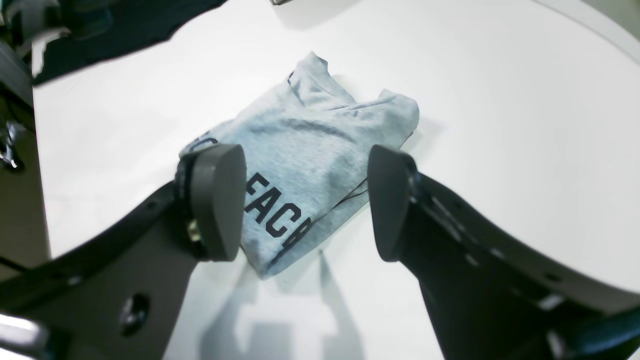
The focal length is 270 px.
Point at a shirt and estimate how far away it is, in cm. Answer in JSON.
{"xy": [312, 142], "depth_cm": 25.5}
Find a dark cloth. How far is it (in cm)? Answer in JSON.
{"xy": [125, 25], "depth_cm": 49.6}
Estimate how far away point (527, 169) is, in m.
0.27
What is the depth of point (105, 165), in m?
0.35
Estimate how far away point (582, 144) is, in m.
0.27
